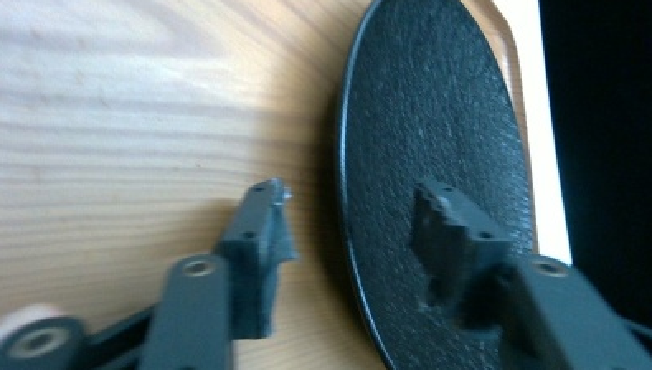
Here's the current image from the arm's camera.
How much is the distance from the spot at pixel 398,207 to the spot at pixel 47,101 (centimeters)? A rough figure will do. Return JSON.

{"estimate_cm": 13}

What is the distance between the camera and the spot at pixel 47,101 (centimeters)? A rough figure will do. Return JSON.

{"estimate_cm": 8}

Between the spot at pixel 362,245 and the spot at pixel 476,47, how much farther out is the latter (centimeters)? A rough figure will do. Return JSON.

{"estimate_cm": 11}

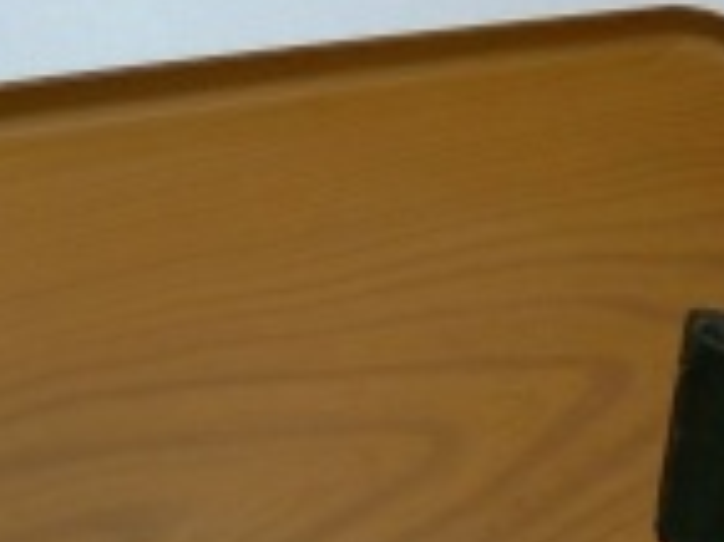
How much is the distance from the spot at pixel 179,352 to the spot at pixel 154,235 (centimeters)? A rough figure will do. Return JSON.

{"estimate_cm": 4}

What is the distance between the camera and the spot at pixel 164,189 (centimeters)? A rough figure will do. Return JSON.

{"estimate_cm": 31}

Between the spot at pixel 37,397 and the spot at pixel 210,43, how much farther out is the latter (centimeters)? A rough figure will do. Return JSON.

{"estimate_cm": 12}

